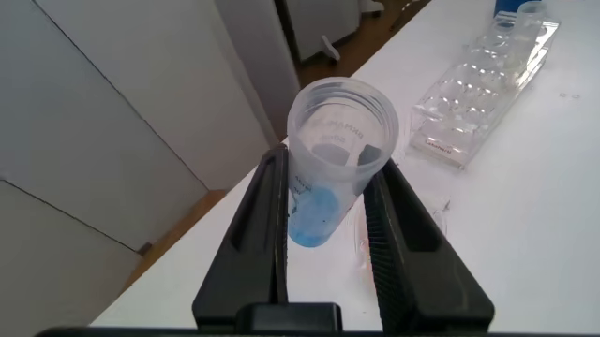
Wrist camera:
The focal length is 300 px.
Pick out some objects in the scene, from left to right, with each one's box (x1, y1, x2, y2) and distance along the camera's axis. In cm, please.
1. white cabinet: [0, 182, 141, 337]; 101.3 cm
2. white cabinet: [0, 0, 206, 250]; 91.4 cm
3. white cabinet: [38, 0, 275, 189]; 87.6 cm
4. white cabinet: [286, 0, 361, 61]; 166.0 cm

